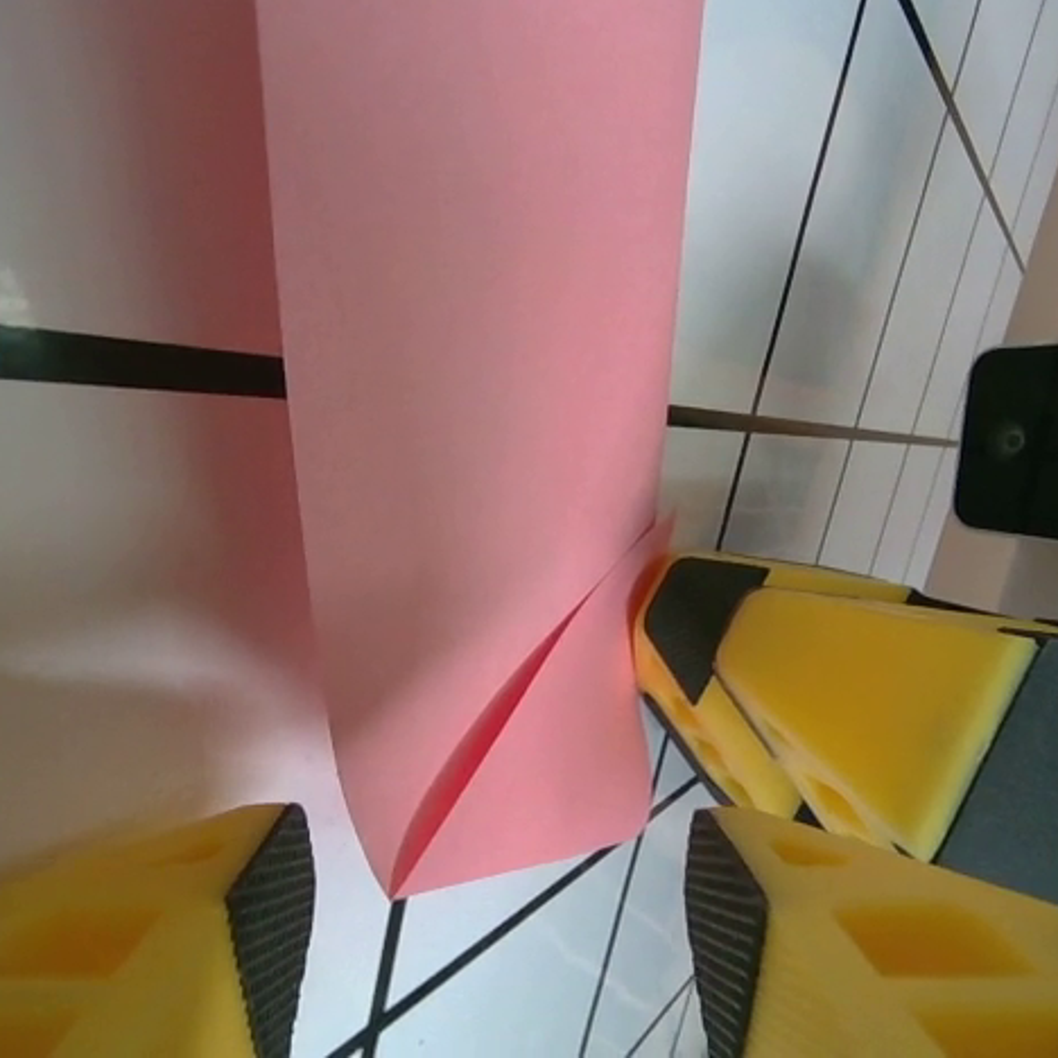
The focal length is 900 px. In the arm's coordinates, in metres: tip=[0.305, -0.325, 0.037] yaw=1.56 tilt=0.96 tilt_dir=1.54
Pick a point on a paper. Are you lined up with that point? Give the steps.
Paper: pixel (469, 426)
Going straight down, the gripper lands at: (321, 749)
Gap right in the picture ≈ 0.028 m
Gap up in the picture ≈ 0.033 m
Picture right, in the arm's axes = (cos(yaw), sin(yaw)) = (cos(1.56), sin(1.56)) = (0.011, 1.000)
Picture up, in the arm's axes = (-sin(yaw), cos(yaw)) = (-1.000, 0.011)
Move = gap right * picture right + gap up * picture up = 0.028 * (0.011, 1.000) + 0.033 * (-1.000, 0.011) = (-0.033, 0.028) m
New position = tip + move = (0.305, -0.325) + (-0.033, 0.028) = (0.272, -0.297) m
Distance to move = sqrt((-0.033)^2 + 0.028^2) = 0.043 m
Lined up (within 0.02 m)? 0.043 >= 0.02, so no
